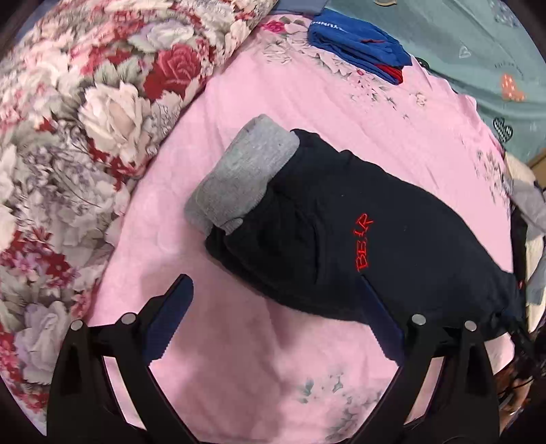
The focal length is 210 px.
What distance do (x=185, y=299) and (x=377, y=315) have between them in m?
0.097

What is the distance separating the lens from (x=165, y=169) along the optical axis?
0.591 ft

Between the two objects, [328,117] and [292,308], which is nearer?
[292,308]

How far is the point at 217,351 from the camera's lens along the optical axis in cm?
13.2

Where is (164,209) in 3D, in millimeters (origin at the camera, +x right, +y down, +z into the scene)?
(-95, -7, 168)

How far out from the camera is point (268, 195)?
140 millimetres

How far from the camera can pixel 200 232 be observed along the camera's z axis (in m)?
0.168

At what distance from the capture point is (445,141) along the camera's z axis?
0.307 metres

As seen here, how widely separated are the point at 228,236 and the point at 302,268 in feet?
0.173

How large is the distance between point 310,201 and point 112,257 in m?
0.169

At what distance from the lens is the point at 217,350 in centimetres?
13.3

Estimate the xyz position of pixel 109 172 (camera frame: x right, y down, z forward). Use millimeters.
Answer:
(-123, -33, 120)

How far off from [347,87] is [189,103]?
9.66 inches

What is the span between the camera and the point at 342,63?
28.7 cm

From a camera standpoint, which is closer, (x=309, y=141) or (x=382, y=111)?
(x=309, y=141)

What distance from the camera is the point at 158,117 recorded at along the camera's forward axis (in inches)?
6.16

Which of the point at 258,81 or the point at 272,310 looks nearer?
the point at 272,310

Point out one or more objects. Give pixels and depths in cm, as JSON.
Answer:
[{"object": "bed", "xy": [290, 102], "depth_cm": 24.4}]
